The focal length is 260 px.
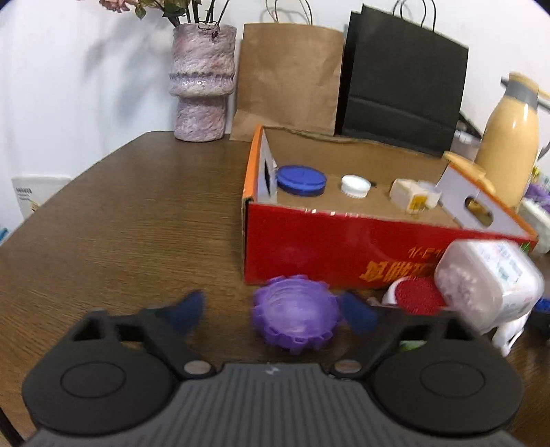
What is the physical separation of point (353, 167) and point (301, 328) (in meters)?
0.293

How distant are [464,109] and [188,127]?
2.205ft

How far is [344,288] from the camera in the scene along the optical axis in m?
0.189

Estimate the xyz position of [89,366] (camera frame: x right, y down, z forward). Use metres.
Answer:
(-0.050, 0.037, 0.048)

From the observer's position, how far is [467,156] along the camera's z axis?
1.438 ft

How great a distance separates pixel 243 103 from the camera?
1.566 ft

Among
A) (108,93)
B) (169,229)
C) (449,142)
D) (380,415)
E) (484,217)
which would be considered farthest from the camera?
(108,93)

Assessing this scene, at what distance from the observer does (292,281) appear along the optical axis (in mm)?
164

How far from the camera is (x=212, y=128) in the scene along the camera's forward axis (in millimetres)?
468

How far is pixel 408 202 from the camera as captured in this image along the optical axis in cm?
30.9

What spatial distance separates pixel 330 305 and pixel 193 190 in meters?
0.223

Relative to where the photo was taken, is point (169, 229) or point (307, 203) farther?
point (307, 203)

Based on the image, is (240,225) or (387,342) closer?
(387,342)

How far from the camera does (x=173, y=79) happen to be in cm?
39.5

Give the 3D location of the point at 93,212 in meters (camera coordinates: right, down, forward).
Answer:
(-0.204, -0.019, 0.239)

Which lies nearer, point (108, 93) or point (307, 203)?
point (307, 203)

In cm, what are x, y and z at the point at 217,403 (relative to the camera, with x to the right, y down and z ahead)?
(-1.2, 3.8, 4.6)

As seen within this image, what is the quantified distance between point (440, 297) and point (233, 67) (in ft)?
1.609

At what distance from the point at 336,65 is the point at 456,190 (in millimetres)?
315

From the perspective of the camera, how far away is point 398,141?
1.454ft

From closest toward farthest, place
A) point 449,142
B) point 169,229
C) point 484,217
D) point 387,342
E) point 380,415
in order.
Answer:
point 380,415
point 387,342
point 169,229
point 484,217
point 449,142

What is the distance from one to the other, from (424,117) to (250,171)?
0.429 m

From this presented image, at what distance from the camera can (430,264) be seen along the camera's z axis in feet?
0.575
